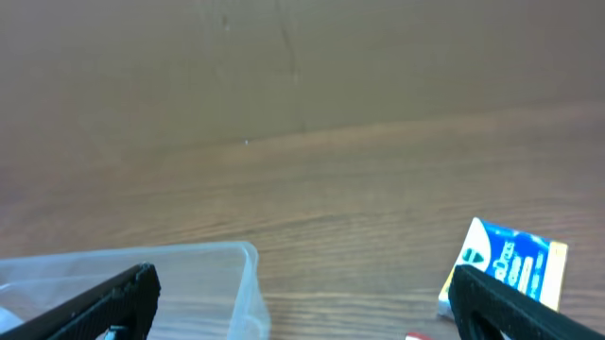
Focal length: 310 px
Of the two, point (221, 236) and point (552, 48), which one is farther back?
point (552, 48)
Tell me the distance from the camera to point (60, 270).
roughly 32.7 cm
Which of point (491, 159) and point (57, 168) is at the front, depth-wise?
point (491, 159)
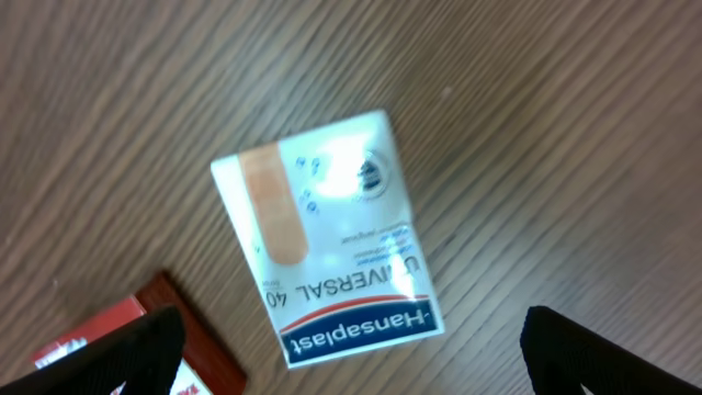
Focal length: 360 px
Of the two, point (221, 207) and point (425, 282), which one is farther back?
point (221, 207)
Tell me the distance from the camera to point (415, 246).
roughly 15.6 cm
Which of point (661, 24) and point (555, 302) is at the front, depth-wise?
point (661, 24)
